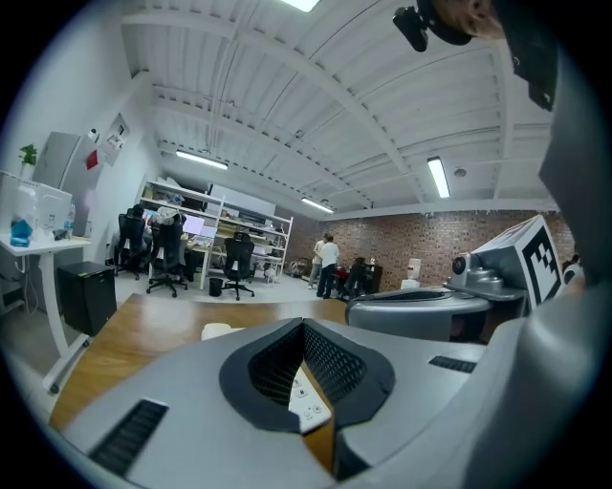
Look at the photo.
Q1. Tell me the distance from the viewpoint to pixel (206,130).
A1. I'd say 2.04 metres.

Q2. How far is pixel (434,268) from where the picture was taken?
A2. Somewhere near 2.35 metres.

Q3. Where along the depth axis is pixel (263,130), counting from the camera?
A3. Roughly 2.06 metres from the viewpoint.

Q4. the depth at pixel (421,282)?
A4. It's about 2.50 metres away.

